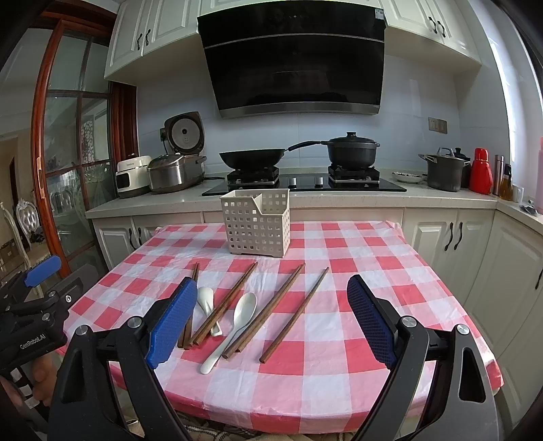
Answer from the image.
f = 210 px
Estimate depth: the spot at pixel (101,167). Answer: Approximately 119 centimeters.
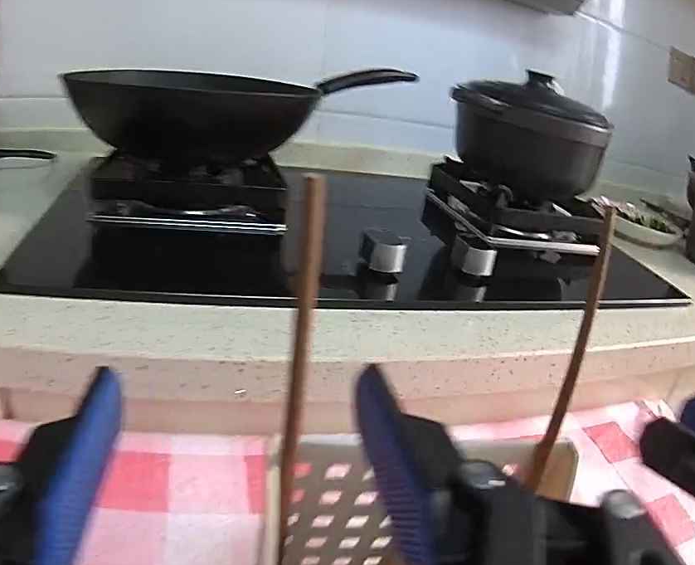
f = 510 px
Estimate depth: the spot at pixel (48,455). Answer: Approximately 8 centimeters.
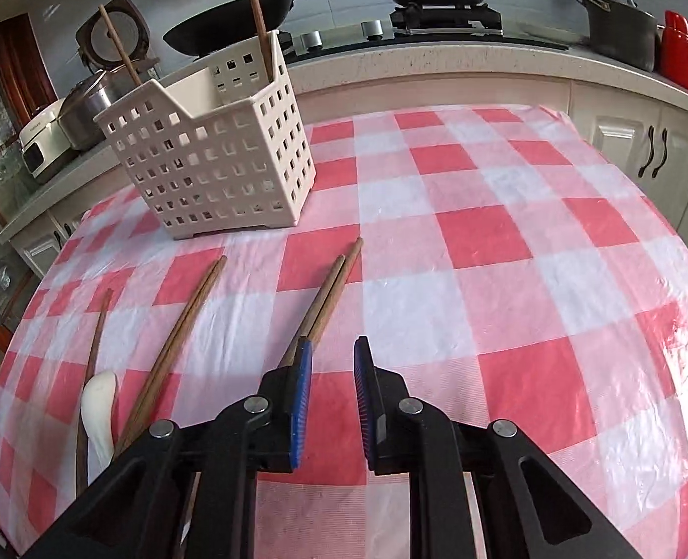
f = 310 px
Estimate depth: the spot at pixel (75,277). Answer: Approximately 28 centimeters.
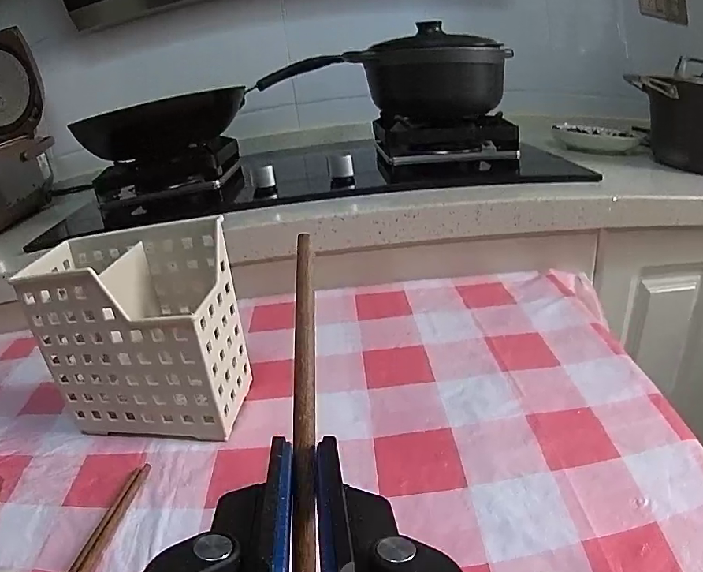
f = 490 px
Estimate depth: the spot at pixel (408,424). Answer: Approximately 34 centimeters.
